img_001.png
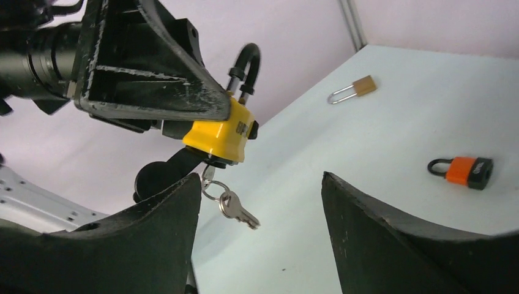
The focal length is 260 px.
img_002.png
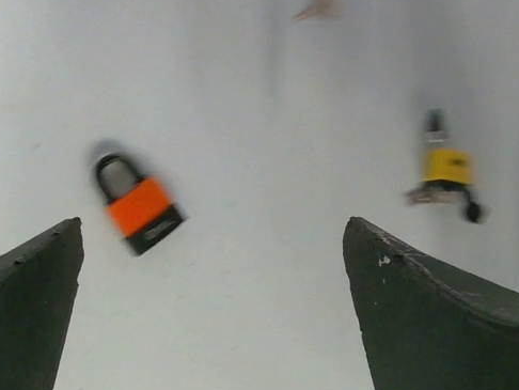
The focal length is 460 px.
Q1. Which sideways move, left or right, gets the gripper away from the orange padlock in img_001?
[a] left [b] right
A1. [a]

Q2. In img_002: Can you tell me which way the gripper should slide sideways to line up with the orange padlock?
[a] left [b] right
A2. [a]

